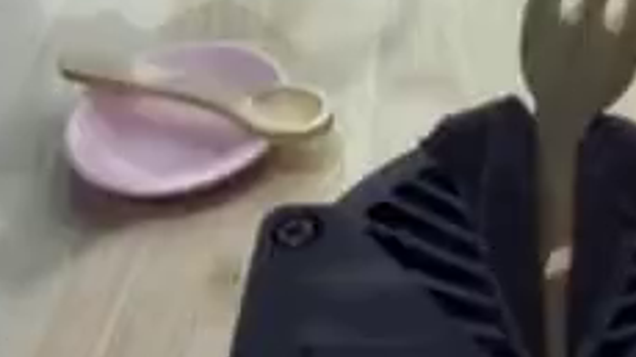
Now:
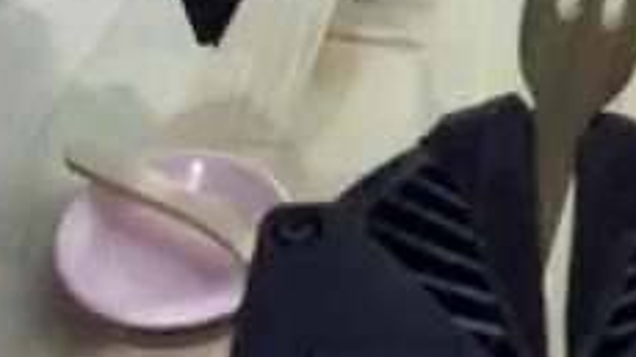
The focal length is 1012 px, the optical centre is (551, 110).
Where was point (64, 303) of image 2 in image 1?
[83, 188]
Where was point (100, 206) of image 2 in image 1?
[103, 106]
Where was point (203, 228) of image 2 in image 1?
[205, 104]
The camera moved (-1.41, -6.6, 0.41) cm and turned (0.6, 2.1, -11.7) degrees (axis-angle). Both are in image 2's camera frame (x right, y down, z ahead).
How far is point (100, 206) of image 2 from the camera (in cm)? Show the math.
Same point in image 1: (103, 106)
Lens distortion: small
With the camera's turn undone = (103, 106) rotated by (-0.6, -2.1, 11.7) degrees = (68, 20)
Parallax in y = 20 - 206 = -186 px
Pixels from centre = 20 - 110 = -90 px
Depth = (focal length * move down - pixels from centre * move ahead) / parallax = (1012 * (-6.6) - (-90) * 0.41) / (-186) = (-6679.2 - (-36.9)) / (-186) = -6642.3 / (-186) = 35.7 cm
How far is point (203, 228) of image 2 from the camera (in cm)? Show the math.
Same point in image 1: (205, 104)
Lens distortion: small
With the camera's turn undone = (205, 104) rotated by (-0.6, -2.1, 11.7) degrees = (171, 40)
Parallax in y = 40 - 228 = -188 px
Pixels from centre = 40 - 110 = -70 px
Depth = (focal length * move down - pixels from centre * move ahead) / parallax = (1012 * (-6.6) - (-70) * 0.41) / (-188) = (-6679.2 - (-28.7)) / (-188) = -6650.5 / (-188) = 35.4 cm
